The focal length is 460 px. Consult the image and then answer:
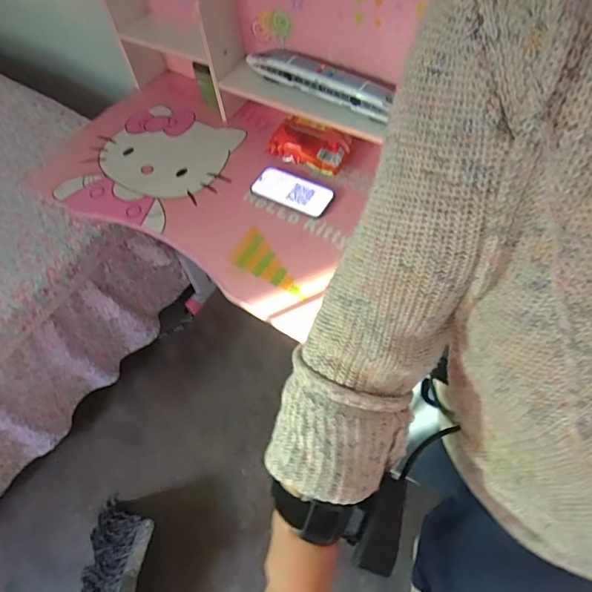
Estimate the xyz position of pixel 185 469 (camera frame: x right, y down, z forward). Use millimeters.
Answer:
(-298, 469, 1237)

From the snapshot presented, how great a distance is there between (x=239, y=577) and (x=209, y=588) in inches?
2.87

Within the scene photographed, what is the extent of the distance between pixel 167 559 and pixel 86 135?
1029mm

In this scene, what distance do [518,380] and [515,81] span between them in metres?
0.139

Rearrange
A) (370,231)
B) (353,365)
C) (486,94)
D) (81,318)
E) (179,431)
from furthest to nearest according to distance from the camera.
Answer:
(179,431) → (81,318) → (353,365) → (370,231) → (486,94)

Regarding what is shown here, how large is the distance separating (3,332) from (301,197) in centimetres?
71.4

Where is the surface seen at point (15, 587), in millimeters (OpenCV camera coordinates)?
(-696, 723, 1132)

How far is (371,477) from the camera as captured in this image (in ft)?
1.091

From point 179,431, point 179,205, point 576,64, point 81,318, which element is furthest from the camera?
point 179,431

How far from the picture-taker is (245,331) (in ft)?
4.860

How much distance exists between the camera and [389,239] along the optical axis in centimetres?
24.9

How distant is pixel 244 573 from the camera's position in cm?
109.2

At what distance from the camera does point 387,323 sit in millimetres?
273

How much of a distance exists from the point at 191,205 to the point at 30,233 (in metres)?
0.456

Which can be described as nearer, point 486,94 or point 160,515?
point 486,94

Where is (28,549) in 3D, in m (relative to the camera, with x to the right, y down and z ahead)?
(-0.684, 0.648, 1.169)

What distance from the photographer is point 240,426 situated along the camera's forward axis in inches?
51.13

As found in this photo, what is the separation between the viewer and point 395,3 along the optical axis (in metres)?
0.748

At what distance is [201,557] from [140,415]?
16.34 inches

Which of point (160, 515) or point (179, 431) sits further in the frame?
point (179, 431)

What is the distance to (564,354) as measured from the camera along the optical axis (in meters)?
0.204

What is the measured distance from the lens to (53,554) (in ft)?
3.824
